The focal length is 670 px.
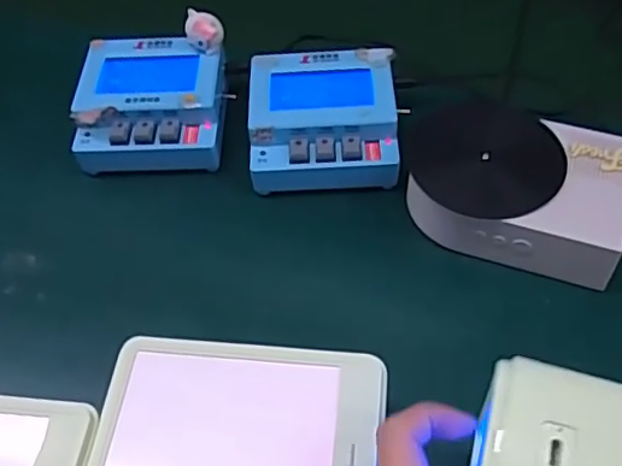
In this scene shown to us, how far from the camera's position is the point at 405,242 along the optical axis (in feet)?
1.489

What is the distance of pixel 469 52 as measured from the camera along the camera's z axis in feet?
1.986

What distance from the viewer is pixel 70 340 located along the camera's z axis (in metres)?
0.421

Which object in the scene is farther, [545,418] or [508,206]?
[508,206]

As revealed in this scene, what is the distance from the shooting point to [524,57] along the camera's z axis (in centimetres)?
55.8

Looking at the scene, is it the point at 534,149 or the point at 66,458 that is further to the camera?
the point at 534,149

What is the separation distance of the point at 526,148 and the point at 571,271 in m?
0.082

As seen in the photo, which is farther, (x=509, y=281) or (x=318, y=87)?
(x=318, y=87)

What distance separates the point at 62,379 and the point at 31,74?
1.079 ft

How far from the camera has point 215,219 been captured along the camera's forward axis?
467mm

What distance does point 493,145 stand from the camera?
424 millimetres

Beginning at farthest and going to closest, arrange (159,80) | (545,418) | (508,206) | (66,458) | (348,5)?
(348,5) → (159,80) → (508,206) → (66,458) → (545,418)

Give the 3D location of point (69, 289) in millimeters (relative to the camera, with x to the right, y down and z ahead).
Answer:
(-159, 37, 442)

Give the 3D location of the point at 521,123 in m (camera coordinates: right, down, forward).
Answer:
(0.137, -0.072, 0.438)

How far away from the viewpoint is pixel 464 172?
42.5 cm

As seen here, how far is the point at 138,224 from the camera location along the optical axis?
46.7 centimetres

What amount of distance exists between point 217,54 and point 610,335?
327 mm

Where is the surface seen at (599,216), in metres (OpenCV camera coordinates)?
(0.172, -0.010, 0.400)

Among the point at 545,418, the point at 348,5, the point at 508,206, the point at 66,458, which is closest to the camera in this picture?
the point at 545,418

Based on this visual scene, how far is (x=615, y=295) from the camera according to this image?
0.411 metres

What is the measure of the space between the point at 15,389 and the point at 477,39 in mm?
471

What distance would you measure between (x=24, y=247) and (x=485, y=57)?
41.4cm

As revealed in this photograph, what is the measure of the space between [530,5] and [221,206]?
0.349m
